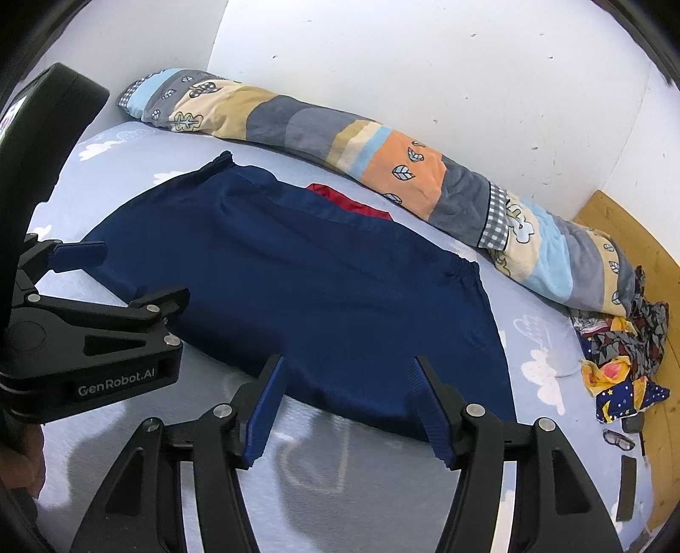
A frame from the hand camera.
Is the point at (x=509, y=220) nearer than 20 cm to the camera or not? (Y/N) N
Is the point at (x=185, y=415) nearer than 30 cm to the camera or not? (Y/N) Y
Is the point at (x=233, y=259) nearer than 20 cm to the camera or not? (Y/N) N
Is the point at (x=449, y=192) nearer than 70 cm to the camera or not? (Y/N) Y
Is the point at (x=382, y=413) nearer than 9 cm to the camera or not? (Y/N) N
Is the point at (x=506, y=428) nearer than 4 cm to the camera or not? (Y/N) N
